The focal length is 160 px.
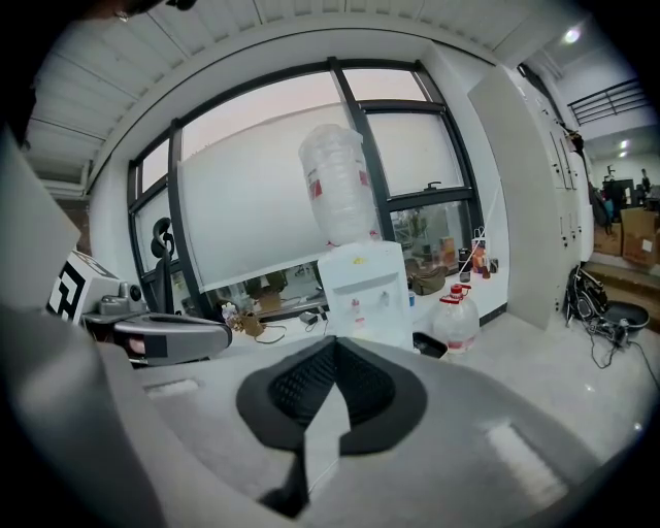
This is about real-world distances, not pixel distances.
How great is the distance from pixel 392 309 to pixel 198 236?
5.292 feet

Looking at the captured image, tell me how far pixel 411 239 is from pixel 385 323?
0.92 metres

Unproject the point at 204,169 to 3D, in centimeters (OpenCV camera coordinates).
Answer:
(-115.7, -84.0, 105.7)

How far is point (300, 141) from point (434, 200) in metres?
1.18

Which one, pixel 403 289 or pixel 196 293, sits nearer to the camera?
pixel 403 289

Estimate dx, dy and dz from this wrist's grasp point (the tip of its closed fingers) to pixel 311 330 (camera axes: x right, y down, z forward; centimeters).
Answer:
(-12.5, 38.9, 85.1)

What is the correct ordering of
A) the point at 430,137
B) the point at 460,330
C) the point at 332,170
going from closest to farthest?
the point at 332,170 → the point at 460,330 → the point at 430,137

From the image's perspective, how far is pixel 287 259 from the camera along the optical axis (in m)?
1.19

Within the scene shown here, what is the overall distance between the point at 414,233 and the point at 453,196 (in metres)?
0.49

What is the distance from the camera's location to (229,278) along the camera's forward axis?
121.0 centimetres

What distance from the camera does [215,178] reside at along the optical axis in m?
1.07

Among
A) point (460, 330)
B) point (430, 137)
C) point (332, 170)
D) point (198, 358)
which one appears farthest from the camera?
point (430, 137)

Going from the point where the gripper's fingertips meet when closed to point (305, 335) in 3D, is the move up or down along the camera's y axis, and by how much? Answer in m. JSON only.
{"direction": "down", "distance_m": 0.410}

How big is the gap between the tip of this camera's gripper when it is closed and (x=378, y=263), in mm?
456

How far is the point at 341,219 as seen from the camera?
0.55 m

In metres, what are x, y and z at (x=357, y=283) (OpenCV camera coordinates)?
(0.087, 0.073, 0.539)

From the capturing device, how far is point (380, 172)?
3.407 ft

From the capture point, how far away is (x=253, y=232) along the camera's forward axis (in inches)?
45.35

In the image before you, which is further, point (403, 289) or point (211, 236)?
point (211, 236)

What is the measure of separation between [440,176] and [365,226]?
1156 millimetres

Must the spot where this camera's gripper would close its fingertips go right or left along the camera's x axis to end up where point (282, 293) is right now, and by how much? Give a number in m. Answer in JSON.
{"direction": "left", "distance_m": 0.429}

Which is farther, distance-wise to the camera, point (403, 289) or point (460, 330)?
point (460, 330)

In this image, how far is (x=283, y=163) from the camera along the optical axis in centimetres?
107.4

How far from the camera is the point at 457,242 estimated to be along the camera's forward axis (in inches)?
51.03

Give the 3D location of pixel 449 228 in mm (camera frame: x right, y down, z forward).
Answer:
(1107, -321, 1265)

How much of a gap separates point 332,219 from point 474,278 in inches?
47.43

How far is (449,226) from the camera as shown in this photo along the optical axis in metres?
1.26
